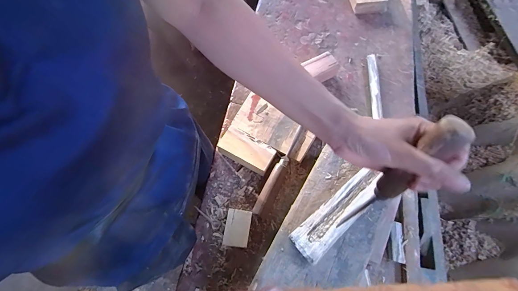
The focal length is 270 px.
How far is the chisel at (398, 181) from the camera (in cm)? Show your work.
Endpoints: (336, 226), (474, 131)
Actual size ~ 19.8 cm
Apparent size = sqrt((474 - 336)**2 + (226 - 131)**2) = 168 px
Distance = focal length * actual size / apparent size = 270 * 19.8 / 168 = 31.8 cm
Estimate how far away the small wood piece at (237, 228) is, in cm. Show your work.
Endpoints: (240, 209), (233, 246)
Actual size ~ 8.2 cm
Apparent size = sqrt((240 - 233)**2 + (246 - 209)**2) = 38 px
Distance = focal length * actual size / apparent size = 270 * 8.2 / 38 = 58.3 cm
